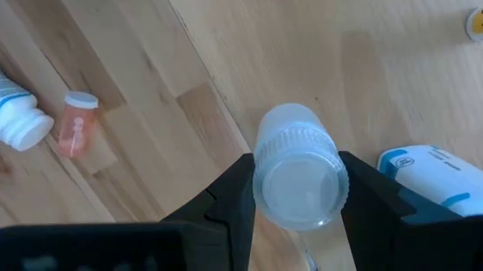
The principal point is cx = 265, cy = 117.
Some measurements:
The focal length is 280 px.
Please state where the white bottle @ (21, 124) is relative to the camera as three numbers (x, y, z) in mm, using axes x forward, y left, z up.
[249, 225, -7]

Give the 3D coordinates of the small vial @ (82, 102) relative to the camera origin, in mm, with the axis convention x forward, y left, z up.
[260, 177, 14]

